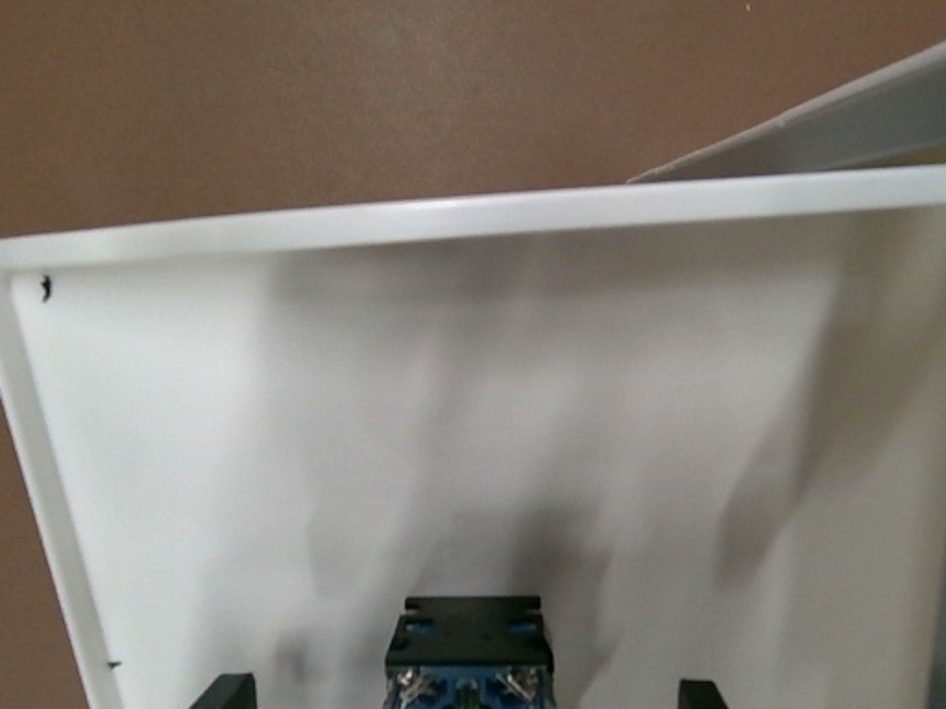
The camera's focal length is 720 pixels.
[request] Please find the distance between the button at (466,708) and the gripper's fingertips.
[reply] 1.9 centimeters
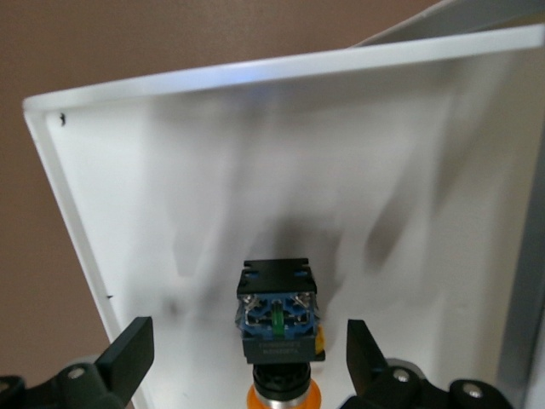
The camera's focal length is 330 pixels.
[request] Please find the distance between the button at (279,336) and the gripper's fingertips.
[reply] 2.4 centimeters
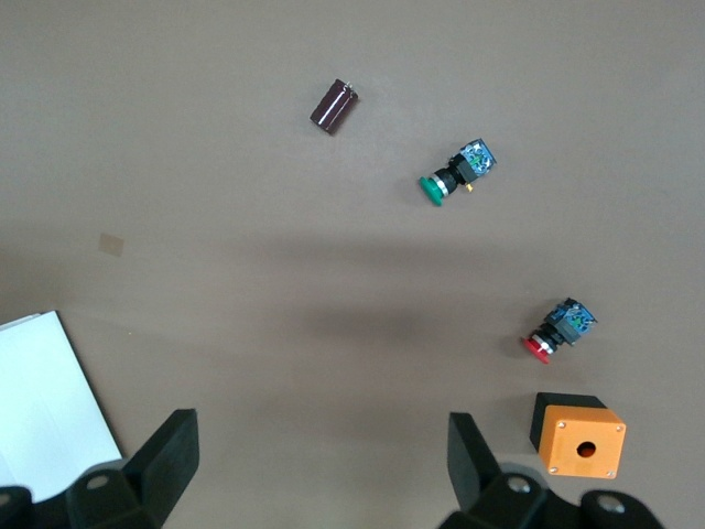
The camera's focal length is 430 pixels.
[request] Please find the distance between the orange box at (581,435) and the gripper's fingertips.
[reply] 42.9 centimeters
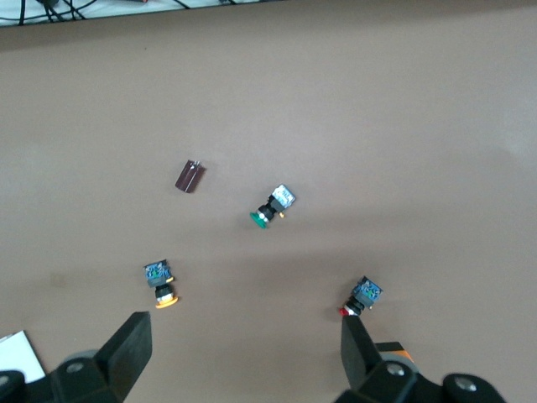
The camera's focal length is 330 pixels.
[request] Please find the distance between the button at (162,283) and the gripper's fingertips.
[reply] 43.9 centimeters
